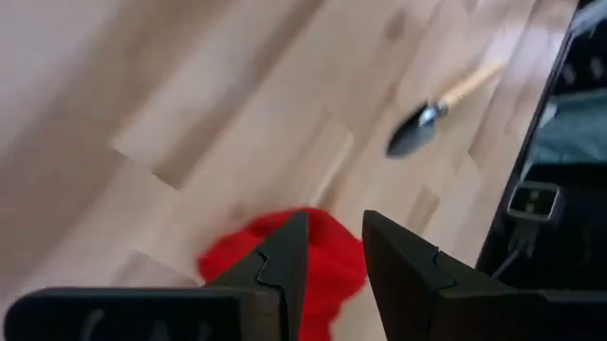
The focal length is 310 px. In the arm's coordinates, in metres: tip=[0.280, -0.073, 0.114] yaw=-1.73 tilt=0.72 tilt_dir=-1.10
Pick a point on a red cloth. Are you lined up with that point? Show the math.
Red cloth: at (325, 282)
Where the gripper would land if it went straight down: (223, 210)
Offset right in the picture ≈ 0.041 m
Offset up in the picture ≈ -0.041 m
Picture right, in the arm's axes = (cos(yaw), sin(yaw)) = (cos(-1.73), sin(-1.73)) = (-0.159, -0.987)
Picture up, in the arm's axes = (-sin(yaw), cos(yaw)) = (0.987, -0.159)
Move = offset right × picture right + offset up × picture up = 0.041 × (-0.159, -0.987) + (-0.041) × (0.987, -0.159) = (-0.047, -0.034) m
New position = tip + move = (0.280, -0.073) + (-0.047, -0.034) = (0.233, -0.107) m
Length of the move = √((-0.047)² + (-0.034)²) = 0.058 m
Lined up (within 0.02 m)? 0.058 ≥ 0.02, so no
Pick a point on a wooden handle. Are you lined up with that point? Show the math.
Wooden handle: at (489, 71)
Where the gripper would land if it went straight down: (223, 210)
Offset right in the picture ≈ 0.273 m
Offset up in the picture ≈ 0.137 m
Picture right, in the arm's axes = (cos(yaw), sin(yaw)) = (cos(-1.73), sin(-1.73)) = (-0.159, -0.987)
Picture up, in the arm's axes = (-sin(yaw), cos(yaw)) = (0.987, -0.159)
Move = offset right × picture right + offset up × picture up = 0.273 × (-0.159, -0.987) + 0.137 × (0.987, -0.159) = (0.092, -0.291) m
New position = tip + move = (0.280, -0.073) + (0.092, -0.291) = (0.372, -0.364) m
Length of the move = √(0.092² + (-0.291)²) = 0.305 m
Lined up (within 0.02 m)? 0.305 ≥ 0.02, so no
